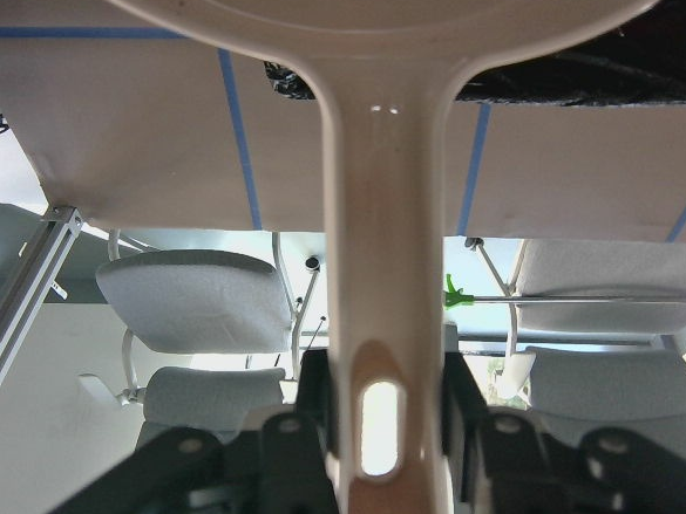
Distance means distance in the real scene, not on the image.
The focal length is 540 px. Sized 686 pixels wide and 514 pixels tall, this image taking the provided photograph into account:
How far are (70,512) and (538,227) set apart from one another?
0.611 metres

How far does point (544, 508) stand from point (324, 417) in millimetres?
54

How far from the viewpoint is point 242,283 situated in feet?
4.352

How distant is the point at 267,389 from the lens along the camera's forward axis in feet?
4.769

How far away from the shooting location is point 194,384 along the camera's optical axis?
1493 millimetres

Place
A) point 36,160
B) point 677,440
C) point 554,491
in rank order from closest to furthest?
point 554,491
point 36,160
point 677,440

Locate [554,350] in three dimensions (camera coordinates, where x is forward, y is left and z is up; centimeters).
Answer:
(125.0, -48.7, -21.7)

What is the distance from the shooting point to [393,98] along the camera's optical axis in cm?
13.5

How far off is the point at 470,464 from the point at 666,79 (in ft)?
1.204

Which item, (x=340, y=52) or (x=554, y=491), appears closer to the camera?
(x=554, y=491)

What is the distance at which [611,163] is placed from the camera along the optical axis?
21.99 inches

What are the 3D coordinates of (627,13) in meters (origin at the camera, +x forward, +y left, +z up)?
(0.130, -0.068, 0.059)

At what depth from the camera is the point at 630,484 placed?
0.094m

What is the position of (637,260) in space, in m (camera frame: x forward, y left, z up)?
(1.137, -0.617, -0.008)

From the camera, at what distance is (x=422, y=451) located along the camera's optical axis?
14.0 cm

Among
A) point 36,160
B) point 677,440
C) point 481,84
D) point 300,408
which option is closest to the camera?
point 300,408

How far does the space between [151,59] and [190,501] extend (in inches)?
18.90

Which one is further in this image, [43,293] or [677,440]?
[677,440]

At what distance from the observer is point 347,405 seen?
140mm

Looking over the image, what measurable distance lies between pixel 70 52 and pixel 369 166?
0.466 metres

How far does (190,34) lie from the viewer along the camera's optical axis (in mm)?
137

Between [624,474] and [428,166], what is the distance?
0.261 feet

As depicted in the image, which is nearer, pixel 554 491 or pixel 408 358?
pixel 554 491
